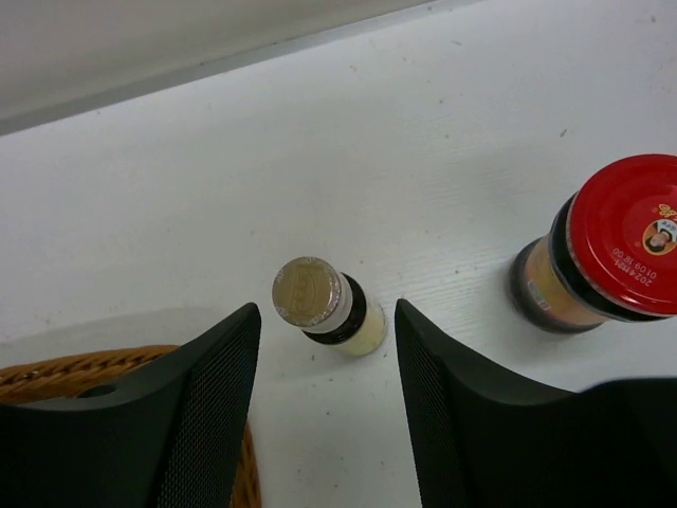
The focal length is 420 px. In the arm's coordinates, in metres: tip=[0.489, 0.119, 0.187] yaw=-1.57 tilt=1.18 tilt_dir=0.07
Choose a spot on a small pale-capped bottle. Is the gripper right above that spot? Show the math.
Small pale-capped bottle: pixel (318, 302)
Spot straight below the gripper: (339, 321)
Offset right in the image ≈ -0.005 m
Offset up in the image ≈ 0.005 m
Image right, in the arm's axes = (cos(yaw), sin(yaw)) = (cos(-1.57), sin(-1.57)) = (0.001, -1.000)
Image up, in the arm's axes = (-sin(yaw), cos(yaw)) = (1.000, 0.001)
Move = offset right × image right + offset up × image up = -0.005 × (0.001, -1.000) + 0.005 × (1.000, 0.001) = (0.005, 0.005) m
Goal = tip + move = (0.489, 0.119) + (0.005, 0.005) = (0.494, 0.124) m
Length of the move = √(0.005² + 0.005²) = 0.007 m
Lined up (within 0.02 m)? 0.007 < 0.02, so yes
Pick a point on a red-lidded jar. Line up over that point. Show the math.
Red-lidded jar: pixel (608, 249)
Spot straight below the gripper: (339, 321)
Offset right in the image ≈ 0.107 m
Offset up in the image ≈ 0.023 m
Image right, in the arm's axes = (cos(yaw), sin(yaw)) = (cos(-1.57), sin(-1.57)) = (0.001, -1.000)
Image up, in the arm's axes = (-sin(yaw), cos(yaw)) = (1.000, 0.001)
Move = offset right × image right + offset up × image up = 0.107 × (0.001, -1.000) + 0.023 × (1.000, 0.001) = (0.023, -0.107) m
Goal = tip + move = (0.489, 0.119) + (0.023, -0.107) = (0.512, 0.012) m
Length of the move = √(0.023² + (-0.107)²) = 0.109 m
Already lined up (within 0.02 m)? 0.109 ≥ 0.02, so no
